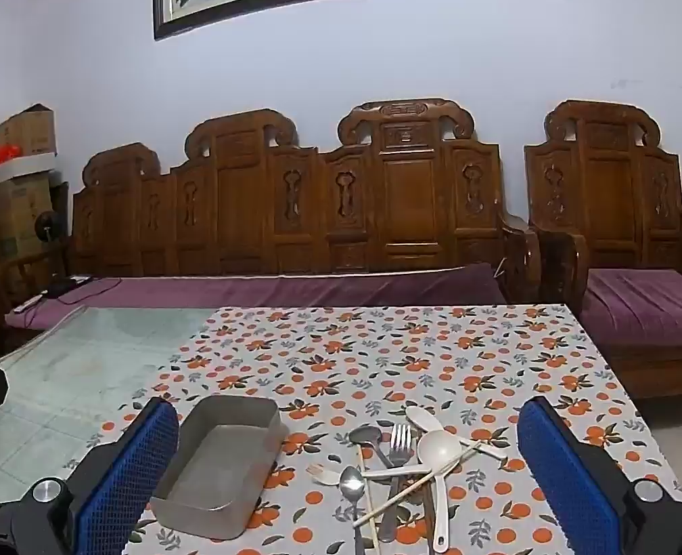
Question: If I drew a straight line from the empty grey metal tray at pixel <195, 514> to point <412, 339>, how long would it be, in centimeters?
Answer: My estimate is 54.1 cm.

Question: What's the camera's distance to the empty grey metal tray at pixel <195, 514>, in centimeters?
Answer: That's 36.8 cm.

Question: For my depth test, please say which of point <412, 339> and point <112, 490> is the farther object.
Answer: Point <412, 339>, by depth.

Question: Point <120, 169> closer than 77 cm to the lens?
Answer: no

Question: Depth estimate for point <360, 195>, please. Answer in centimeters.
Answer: Depth: 159.6 cm.

